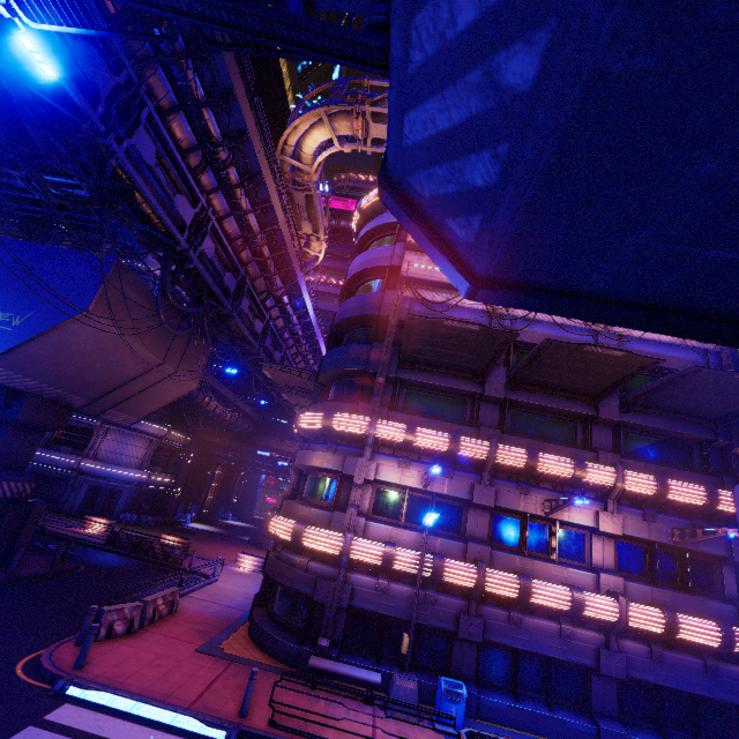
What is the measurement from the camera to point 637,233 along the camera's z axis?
1.72 m

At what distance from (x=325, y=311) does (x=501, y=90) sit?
54.1 meters

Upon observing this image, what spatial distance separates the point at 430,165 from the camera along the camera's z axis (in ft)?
6.92

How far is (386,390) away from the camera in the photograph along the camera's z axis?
57.1 ft

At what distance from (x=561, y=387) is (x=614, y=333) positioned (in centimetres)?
420

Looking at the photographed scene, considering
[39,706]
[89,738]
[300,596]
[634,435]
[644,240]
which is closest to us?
[644,240]

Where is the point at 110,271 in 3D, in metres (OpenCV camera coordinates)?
(-11.09, -4.18, 15.81)

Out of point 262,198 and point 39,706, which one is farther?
point 262,198

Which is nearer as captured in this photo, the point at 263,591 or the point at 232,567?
the point at 263,591

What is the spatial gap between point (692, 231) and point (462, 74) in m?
1.23

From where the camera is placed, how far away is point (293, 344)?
31750mm

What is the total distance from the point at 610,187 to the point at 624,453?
60.8ft

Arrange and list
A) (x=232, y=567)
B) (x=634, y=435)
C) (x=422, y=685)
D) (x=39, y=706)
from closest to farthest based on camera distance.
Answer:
(x=39, y=706), (x=422, y=685), (x=634, y=435), (x=232, y=567)

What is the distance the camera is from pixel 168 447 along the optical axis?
40.2m

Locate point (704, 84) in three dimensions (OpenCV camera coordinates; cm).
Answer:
(105, -89, 116)

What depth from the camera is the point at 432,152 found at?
2.03m

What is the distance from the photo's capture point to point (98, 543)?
24.2 m

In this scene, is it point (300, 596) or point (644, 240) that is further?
point (300, 596)

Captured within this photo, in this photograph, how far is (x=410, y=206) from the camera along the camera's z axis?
2.50 meters

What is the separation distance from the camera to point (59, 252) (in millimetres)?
16125

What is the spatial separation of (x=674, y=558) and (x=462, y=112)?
19.9 meters

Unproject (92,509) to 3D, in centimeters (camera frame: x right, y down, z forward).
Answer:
(-2489, 1262, 3325)

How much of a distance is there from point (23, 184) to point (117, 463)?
23.3 metres
